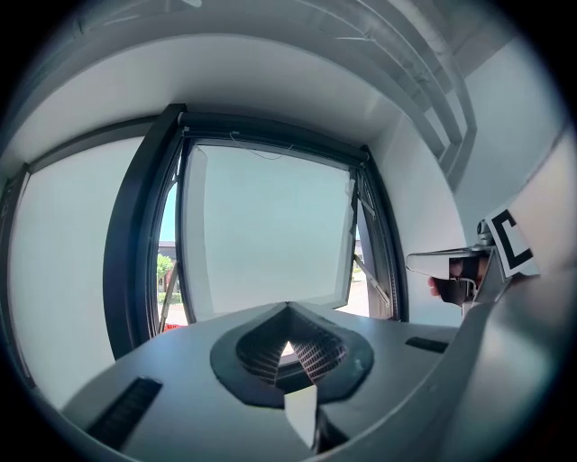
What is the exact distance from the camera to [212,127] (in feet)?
1.193

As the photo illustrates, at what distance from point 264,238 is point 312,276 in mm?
304

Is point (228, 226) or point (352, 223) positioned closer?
point (228, 226)

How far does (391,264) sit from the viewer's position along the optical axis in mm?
478

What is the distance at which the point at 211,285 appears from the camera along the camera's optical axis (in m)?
0.488

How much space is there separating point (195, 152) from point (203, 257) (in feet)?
1.359

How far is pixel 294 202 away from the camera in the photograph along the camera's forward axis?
595 mm

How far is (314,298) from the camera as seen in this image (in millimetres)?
659

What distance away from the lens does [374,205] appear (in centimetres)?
56.1

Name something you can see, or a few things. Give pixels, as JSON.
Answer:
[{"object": "window", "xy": [262, 235]}]

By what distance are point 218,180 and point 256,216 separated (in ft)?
0.686

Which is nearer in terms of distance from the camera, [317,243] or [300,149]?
[300,149]

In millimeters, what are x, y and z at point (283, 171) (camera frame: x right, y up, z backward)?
(-23, 258, -572)

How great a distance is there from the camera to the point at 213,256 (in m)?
0.488

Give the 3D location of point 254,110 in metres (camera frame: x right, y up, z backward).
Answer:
(-0.137, 0.483, -0.435)

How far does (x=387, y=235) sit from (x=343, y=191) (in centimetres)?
31.4

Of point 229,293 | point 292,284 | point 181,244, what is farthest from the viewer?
point 292,284

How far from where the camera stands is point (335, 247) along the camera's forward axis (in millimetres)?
682
